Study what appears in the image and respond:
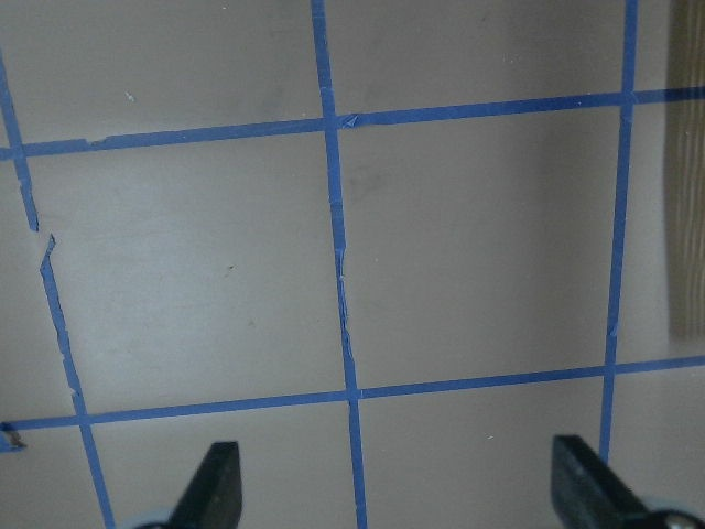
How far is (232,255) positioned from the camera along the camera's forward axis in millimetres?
431

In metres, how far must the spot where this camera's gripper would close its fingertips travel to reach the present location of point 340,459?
0.355

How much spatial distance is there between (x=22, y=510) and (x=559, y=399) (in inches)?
20.70

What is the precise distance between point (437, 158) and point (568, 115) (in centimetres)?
11.0

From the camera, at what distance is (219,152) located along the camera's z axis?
407mm

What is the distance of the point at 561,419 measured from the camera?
19.26 inches

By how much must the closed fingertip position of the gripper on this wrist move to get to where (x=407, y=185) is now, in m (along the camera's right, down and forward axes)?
(0.031, -0.122, 0.261)

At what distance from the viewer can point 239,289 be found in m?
0.439

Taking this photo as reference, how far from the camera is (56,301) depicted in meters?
0.433

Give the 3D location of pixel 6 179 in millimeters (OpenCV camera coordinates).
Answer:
(-276, -68, 404)

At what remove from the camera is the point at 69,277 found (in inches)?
16.87

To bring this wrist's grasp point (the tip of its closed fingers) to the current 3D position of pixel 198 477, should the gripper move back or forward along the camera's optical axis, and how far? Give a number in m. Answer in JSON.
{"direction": "back", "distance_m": 0.037}

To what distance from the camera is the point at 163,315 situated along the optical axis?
0.443 m

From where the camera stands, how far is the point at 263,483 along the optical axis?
494mm

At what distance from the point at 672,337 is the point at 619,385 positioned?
0.211 feet

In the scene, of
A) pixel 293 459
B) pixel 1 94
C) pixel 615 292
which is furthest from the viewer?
pixel 293 459

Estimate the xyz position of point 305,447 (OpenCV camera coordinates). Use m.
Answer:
(-0.047, 0.174, 0.485)

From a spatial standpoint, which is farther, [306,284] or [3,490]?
[3,490]

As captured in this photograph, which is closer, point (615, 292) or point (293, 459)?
point (615, 292)

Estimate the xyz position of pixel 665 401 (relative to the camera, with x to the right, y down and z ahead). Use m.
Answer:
(0.298, 0.132, 0.489)

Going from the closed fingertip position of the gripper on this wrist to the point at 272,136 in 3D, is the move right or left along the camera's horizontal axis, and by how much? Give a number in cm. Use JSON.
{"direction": "left", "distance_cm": 7.7}

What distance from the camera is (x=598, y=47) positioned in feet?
1.307

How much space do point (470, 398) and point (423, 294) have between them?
0.374 feet

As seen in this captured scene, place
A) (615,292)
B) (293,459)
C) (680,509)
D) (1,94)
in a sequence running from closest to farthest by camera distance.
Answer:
(1,94) < (615,292) < (293,459) < (680,509)

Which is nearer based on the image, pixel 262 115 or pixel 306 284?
pixel 262 115

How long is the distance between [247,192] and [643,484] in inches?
18.98

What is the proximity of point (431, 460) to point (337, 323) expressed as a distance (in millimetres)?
169
